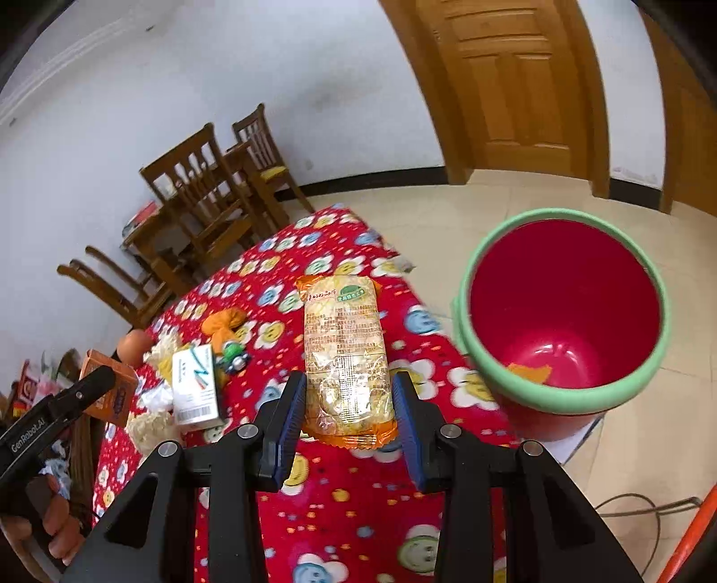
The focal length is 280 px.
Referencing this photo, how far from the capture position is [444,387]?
17.5cm

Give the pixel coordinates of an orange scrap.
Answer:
(529, 372)

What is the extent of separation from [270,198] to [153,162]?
29.88 inches

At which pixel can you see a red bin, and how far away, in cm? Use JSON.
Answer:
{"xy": [563, 314], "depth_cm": 34.8}

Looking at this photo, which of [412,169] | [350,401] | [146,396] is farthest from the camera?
[412,169]

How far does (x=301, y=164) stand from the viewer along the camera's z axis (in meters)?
2.06

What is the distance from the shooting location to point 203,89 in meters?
1.73

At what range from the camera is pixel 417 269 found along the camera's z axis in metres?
1.14

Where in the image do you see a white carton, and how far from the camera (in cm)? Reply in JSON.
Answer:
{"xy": [196, 386], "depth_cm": 23.5}

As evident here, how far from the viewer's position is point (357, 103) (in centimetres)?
138.5

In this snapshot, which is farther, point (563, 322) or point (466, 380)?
point (563, 322)

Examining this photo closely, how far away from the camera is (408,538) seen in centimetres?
11.5

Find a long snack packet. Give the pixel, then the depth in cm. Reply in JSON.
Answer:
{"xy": [345, 354], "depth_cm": 12.6}

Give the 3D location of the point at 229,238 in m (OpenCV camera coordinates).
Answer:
(-0.607, -0.336, 1.250)

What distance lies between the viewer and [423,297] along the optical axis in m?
1.02

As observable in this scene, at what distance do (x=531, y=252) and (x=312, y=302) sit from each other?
30.9 cm

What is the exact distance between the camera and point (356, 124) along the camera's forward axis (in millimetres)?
1523

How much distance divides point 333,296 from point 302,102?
2025 mm

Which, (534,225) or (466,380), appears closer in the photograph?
(466,380)

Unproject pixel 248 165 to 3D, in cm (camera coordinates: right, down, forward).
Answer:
(-57.1, -77.8, 131.5)

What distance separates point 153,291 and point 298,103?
1.76m
